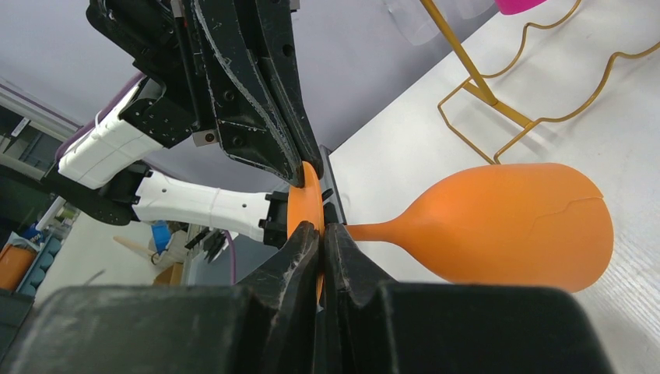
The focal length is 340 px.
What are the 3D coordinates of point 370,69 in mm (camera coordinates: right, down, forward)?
(91, -247, 715)

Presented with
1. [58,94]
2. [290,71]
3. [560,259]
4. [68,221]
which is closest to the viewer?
[560,259]

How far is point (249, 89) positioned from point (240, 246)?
718mm

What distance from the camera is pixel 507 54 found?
54.6cm

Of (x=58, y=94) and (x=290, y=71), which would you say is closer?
(x=290, y=71)

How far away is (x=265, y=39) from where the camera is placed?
0.195m

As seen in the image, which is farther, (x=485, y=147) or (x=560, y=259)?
(x=485, y=147)

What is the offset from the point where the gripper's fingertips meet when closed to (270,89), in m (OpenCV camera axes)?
(-0.030, -0.073, 0.040)

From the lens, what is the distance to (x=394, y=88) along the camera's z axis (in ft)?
2.461

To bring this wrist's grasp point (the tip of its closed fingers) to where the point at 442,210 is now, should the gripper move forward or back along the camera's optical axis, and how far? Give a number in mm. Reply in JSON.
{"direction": "forward", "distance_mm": 30}

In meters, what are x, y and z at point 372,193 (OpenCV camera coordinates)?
(0.082, 0.015, 0.611)

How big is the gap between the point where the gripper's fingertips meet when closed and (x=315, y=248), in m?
0.032

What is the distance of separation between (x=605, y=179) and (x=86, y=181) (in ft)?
2.050

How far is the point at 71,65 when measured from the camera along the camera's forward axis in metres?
0.598

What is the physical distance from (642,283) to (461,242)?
0.259 meters

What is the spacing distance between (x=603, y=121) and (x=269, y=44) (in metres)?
0.411

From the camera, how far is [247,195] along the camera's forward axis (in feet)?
1.708

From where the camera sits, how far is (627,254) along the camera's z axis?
319 millimetres

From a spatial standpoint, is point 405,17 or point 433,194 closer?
point 433,194

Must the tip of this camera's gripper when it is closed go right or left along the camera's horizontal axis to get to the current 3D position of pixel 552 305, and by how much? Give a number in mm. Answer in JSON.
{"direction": "right", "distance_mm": 25}

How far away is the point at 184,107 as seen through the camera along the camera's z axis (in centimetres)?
31.0

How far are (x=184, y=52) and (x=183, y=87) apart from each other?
104 millimetres

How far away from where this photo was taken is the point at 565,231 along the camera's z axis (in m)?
0.167

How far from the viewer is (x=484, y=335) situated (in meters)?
0.031

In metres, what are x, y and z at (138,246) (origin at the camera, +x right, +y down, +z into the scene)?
(-1.497, 0.483, 2.637)

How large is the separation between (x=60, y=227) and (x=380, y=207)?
2.589m

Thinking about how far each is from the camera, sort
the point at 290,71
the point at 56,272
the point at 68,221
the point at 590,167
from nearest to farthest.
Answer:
the point at 290,71 < the point at 590,167 < the point at 56,272 < the point at 68,221
